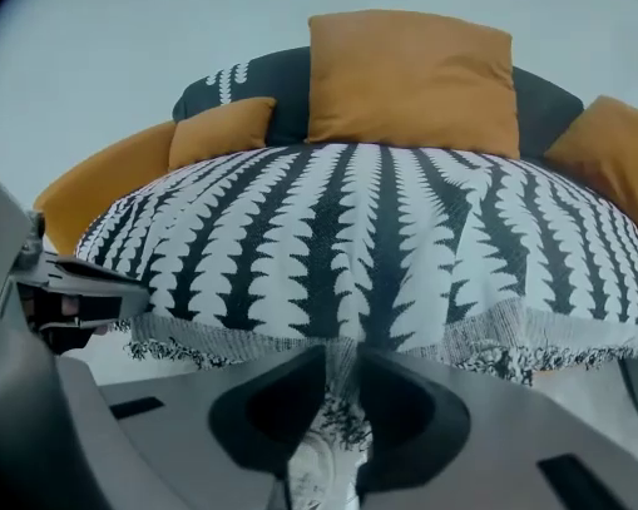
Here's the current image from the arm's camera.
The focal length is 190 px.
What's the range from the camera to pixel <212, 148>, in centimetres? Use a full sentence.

The camera is separated from pixel <212, 148> by 44.5 cm.

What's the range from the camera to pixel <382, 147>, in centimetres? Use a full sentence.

The camera is separated from pixel <382, 147> by 30.5 cm.

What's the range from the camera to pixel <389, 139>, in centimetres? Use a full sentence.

The camera is separated from pixel <389, 139> by 32.4 cm.

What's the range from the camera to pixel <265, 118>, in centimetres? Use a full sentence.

The camera is separated from pixel <265, 118> by 44.0 cm.

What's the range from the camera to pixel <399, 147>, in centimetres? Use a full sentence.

The camera is separated from pixel <399, 147> by 32.5 cm.

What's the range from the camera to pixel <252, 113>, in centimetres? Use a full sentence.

The camera is separated from pixel <252, 113> by 41.8 cm.

